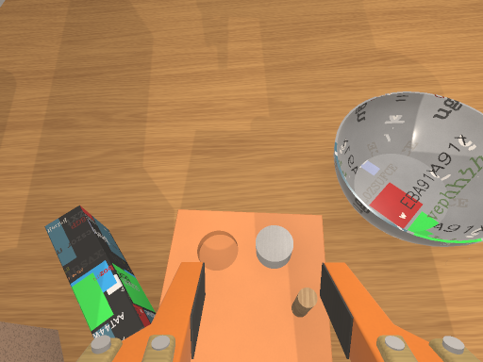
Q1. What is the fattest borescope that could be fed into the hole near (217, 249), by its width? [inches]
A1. 1.1

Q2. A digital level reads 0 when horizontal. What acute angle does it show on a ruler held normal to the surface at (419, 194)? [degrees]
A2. 90

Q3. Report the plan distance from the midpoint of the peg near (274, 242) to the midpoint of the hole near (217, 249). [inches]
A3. 1.5

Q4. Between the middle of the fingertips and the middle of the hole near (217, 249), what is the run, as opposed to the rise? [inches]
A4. 1.9

